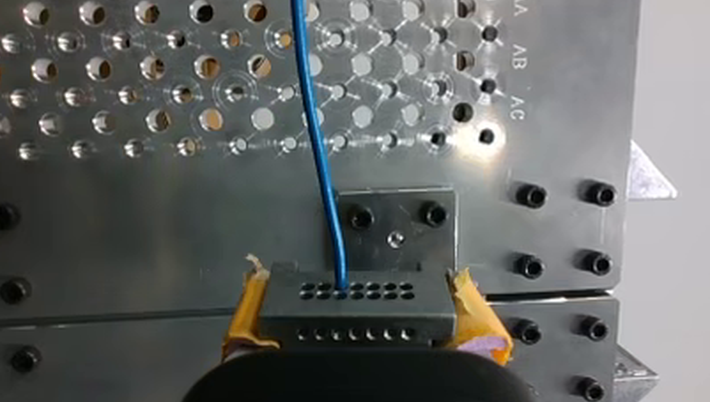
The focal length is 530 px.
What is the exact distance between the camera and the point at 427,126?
0.216 meters

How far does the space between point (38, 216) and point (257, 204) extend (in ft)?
0.281

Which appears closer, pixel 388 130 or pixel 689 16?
pixel 388 130

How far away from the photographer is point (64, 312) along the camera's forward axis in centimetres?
21.7

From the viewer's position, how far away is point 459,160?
220 millimetres

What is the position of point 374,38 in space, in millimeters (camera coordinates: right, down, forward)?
(8, -63, 209)

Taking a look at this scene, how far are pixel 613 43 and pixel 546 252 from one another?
0.089 metres

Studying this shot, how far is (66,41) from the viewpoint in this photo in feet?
0.658

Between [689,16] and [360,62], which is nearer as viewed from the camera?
[360,62]

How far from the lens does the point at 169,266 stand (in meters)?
0.217

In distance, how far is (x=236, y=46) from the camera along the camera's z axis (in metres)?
0.205

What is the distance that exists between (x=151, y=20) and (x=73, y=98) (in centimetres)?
4.2

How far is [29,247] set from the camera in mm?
211

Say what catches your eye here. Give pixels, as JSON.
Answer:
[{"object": "blue cable", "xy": [316, 123]}, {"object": "grey connector", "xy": [355, 314]}]

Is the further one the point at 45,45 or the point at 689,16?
the point at 689,16

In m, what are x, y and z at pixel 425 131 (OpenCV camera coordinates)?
(0.029, -0.028, 0.217)

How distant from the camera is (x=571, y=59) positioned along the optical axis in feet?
0.712

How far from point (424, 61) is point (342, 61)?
3.2 centimetres
